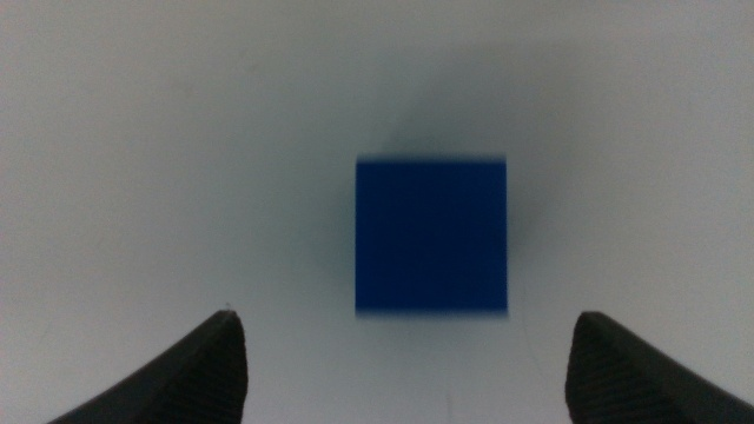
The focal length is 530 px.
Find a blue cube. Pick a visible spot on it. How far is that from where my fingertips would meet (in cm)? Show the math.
Where the fingertips would meet: at (406, 352), depth ≈ 11.9 cm
Blue cube: at (430, 237), depth ≈ 17.2 cm
Ahead = object depth - fingertip depth = 17.2 - 11.9 = 5.3 cm
Right of the fingertips ≈ 1.1 cm
Down from the fingertips ≈ -2.3 cm
Total distance = sqrt(ahead^2 + right^2 + down^2) = sqrt(5.3^2 + 1.1^2 + (-2.3)^2) = 5.9 cm
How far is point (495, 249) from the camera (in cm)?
17.2
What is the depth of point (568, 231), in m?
0.225
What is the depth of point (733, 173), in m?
0.223
